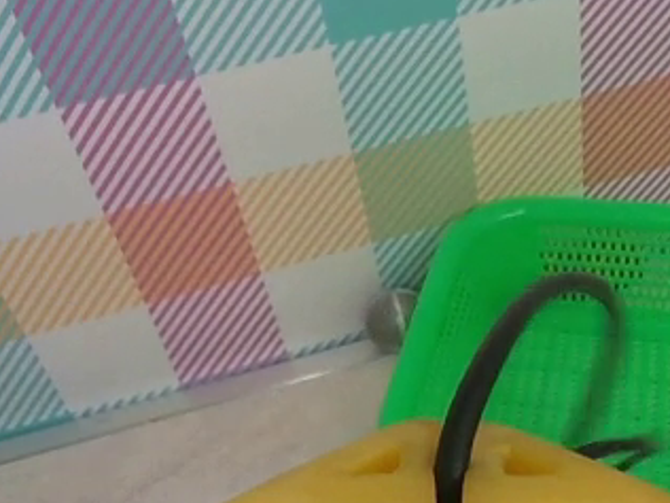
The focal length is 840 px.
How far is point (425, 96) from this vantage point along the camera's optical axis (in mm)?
573

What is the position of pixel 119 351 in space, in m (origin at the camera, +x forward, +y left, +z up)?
(0.678, 0.163, -0.075)

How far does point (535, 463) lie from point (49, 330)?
0.616 m

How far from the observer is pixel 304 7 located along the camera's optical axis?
51.7 cm

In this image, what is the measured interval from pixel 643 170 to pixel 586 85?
0.106 meters

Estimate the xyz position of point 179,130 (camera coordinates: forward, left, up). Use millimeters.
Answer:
(561, 102, 80)

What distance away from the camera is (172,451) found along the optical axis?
64.7 centimetres

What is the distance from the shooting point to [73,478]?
648mm

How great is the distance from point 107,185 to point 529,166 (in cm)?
30.5

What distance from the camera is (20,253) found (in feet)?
1.984

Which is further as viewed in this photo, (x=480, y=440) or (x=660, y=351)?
(x=660, y=351)

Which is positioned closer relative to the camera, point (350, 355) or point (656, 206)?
point (656, 206)

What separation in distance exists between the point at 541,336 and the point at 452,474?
0.587 metres

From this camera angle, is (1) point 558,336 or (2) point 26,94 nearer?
(2) point 26,94

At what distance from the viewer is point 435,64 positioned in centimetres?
55.8

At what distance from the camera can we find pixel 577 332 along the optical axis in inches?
25.24

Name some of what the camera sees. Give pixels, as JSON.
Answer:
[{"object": "dark cable", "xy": [488, 353]}]

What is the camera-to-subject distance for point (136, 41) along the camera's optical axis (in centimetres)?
51.7
